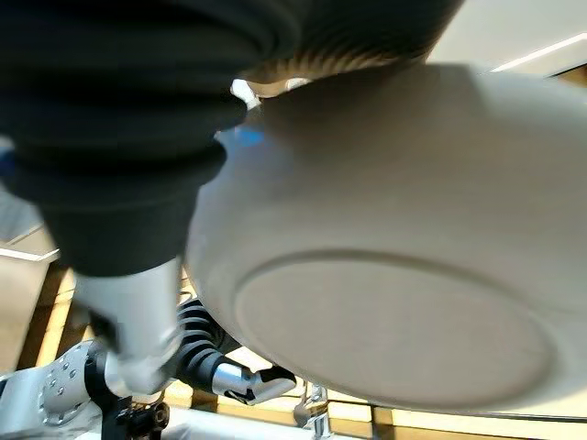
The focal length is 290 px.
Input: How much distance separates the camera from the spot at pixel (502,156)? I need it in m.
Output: Roughly 0.084 meters from the viewpoint.
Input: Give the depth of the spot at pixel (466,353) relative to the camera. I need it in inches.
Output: I'd estimate 6.2 inches.
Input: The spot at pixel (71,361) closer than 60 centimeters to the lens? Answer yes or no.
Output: yes
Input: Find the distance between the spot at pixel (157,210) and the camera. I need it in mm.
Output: Looks like 96 millimeters.
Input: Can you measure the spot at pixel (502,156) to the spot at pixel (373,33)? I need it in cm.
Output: Close to 5.3 centimeters.
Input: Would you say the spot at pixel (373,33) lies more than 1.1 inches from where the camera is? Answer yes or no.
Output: yes
